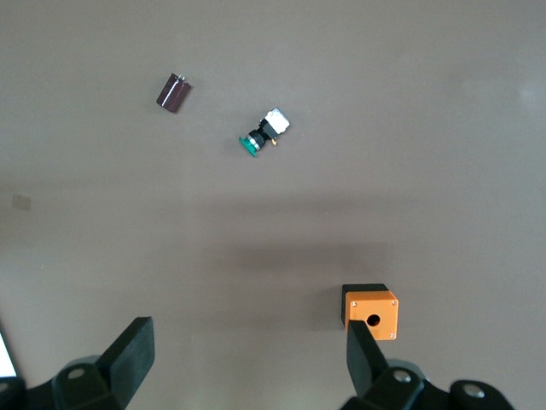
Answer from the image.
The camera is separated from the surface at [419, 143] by 53.8 centimetres.
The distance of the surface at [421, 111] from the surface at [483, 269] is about 30.1 centimetres.
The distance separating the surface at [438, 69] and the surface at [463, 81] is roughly 4.5 centimetres.
